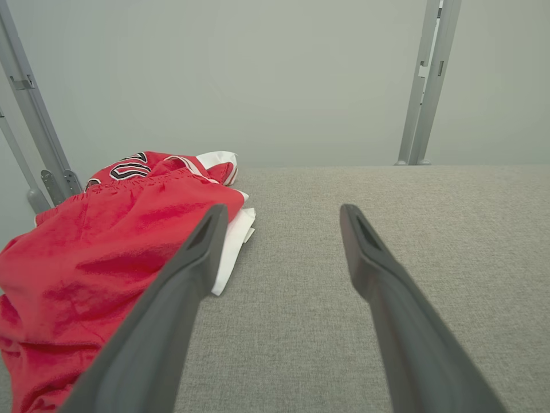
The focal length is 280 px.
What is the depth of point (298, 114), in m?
0.733
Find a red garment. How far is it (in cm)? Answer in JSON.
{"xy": [75, 270], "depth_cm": 17.2}
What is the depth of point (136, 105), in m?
0.725
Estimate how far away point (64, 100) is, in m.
0.718
